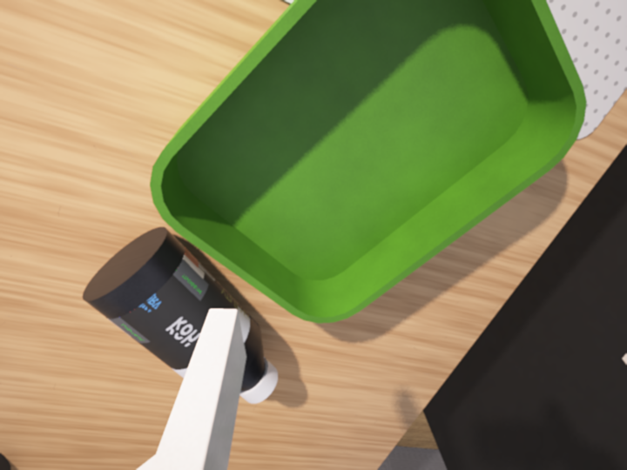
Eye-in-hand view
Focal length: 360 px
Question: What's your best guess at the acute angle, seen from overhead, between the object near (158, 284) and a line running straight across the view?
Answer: about 60°

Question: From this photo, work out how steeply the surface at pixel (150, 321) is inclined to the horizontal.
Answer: about 6°

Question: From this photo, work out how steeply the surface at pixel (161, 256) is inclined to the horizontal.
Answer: about 65°

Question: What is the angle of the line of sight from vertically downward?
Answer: about 31°

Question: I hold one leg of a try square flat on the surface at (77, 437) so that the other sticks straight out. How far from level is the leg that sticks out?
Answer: about 90°

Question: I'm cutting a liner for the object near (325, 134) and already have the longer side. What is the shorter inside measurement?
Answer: about 5.2 inches

